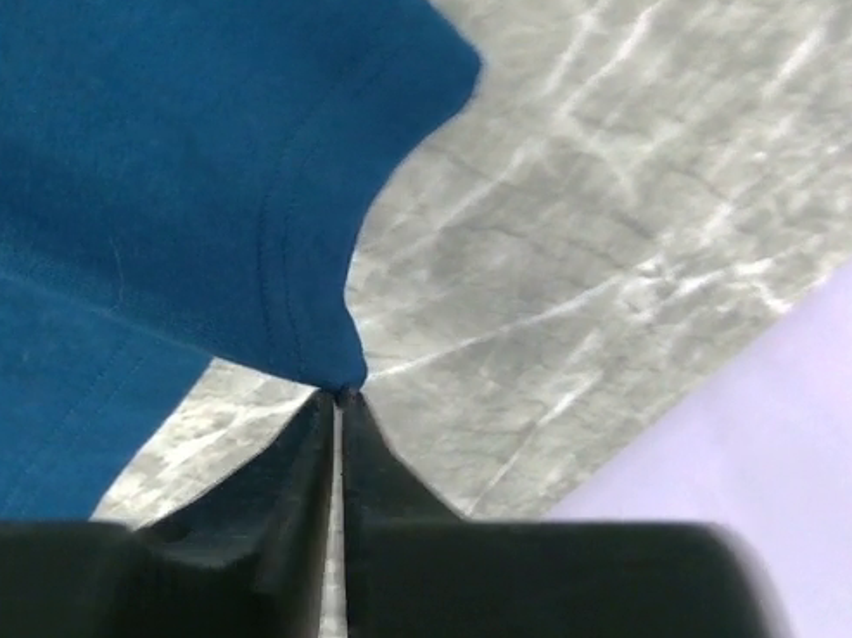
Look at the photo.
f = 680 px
### Please say distance from gripper finger tip until the blue cloth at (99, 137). A rough figure will do. Write numbers in words.
eight centimetres

